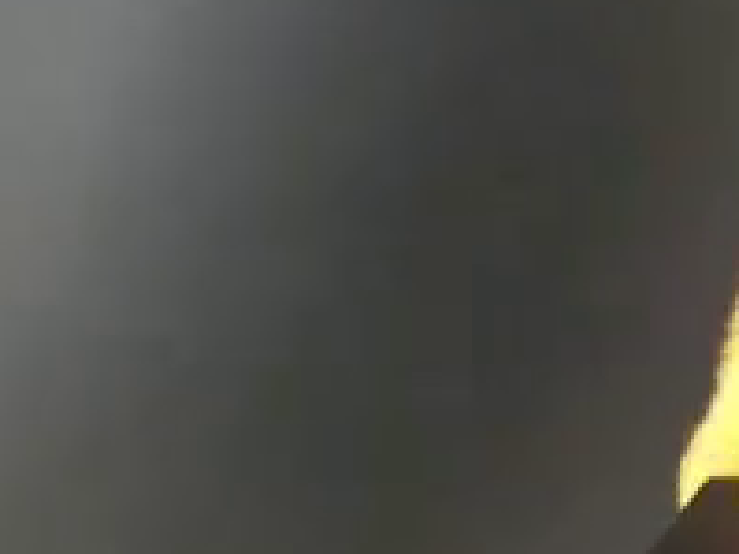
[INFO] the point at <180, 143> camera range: 246 mm
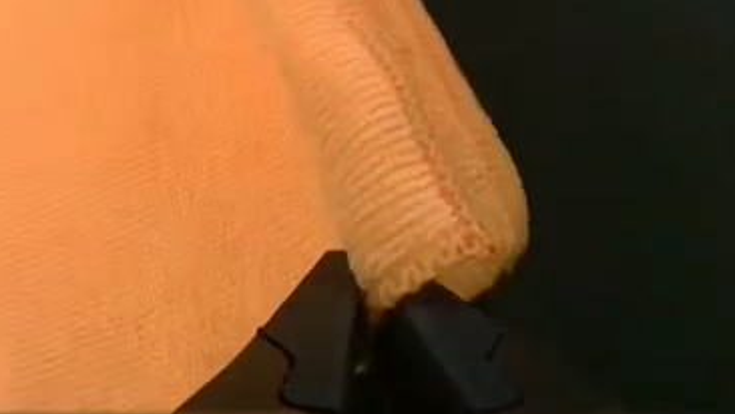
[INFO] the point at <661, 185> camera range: 139 mm
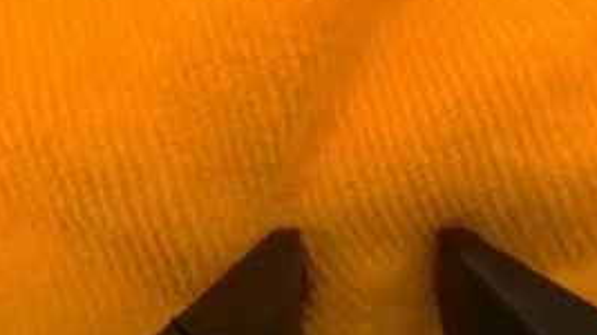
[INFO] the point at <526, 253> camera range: 105 mm
